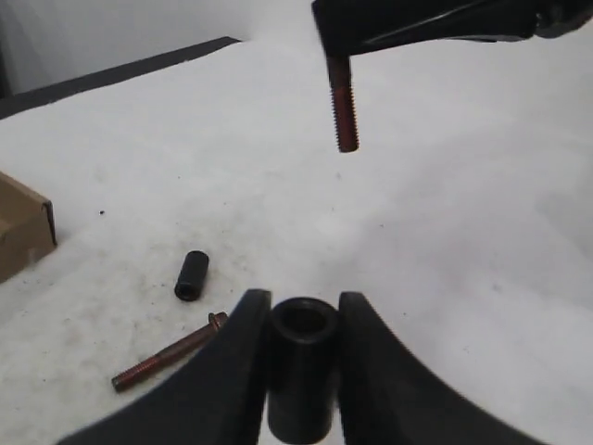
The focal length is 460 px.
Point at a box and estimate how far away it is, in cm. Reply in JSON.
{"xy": [28, 231], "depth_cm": 32.2}
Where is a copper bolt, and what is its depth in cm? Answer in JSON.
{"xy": [338, 65], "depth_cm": 17.9}
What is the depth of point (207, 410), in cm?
6.6
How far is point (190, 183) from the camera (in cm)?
44.1
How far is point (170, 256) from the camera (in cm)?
35.6
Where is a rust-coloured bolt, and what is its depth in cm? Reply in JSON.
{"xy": [173, 352], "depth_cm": 27.5}
